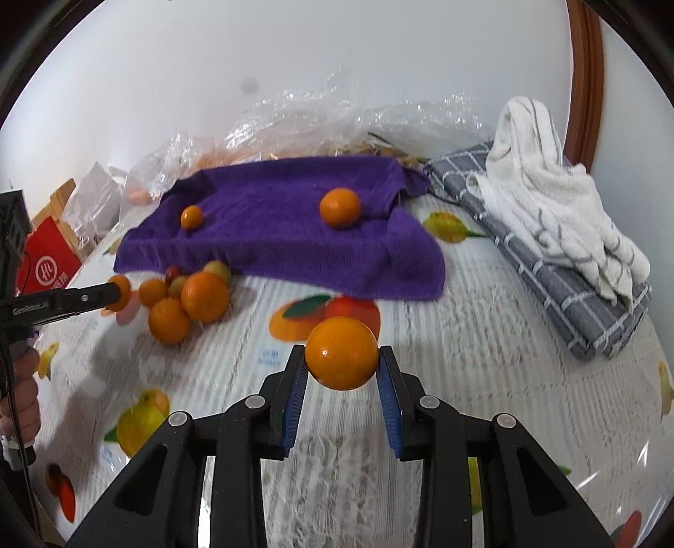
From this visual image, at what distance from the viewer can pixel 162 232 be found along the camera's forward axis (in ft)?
0.905

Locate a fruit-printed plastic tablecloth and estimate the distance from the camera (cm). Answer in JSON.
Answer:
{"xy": [485, 337], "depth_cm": 16.8}

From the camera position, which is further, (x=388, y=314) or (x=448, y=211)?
(x=448, y=211)

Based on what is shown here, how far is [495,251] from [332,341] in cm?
21.7

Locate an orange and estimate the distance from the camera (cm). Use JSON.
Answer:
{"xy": [342, 353], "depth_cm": 9.5}

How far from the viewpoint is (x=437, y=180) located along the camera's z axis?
32.5 cm

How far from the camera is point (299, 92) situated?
1.119ft

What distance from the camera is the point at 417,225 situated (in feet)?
0.669

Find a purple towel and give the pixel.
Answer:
(274, 236)

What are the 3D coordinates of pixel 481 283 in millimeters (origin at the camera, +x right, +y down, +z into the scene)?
(122, -4, 205)

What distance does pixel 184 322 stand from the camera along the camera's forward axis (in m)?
0.180

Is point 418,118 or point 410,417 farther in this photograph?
point 418,118

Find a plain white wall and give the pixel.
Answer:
(295,55)

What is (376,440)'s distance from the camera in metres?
0.130

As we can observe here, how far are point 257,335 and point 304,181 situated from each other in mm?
251

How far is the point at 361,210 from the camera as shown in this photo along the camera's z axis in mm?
255

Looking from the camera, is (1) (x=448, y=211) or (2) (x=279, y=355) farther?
(1) (x=448, y=211)

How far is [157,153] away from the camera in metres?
0.369

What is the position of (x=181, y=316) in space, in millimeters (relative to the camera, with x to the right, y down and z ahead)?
(-128, 24, 178)

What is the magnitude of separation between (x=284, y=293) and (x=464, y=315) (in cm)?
14.6

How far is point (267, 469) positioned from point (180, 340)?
12.4cm
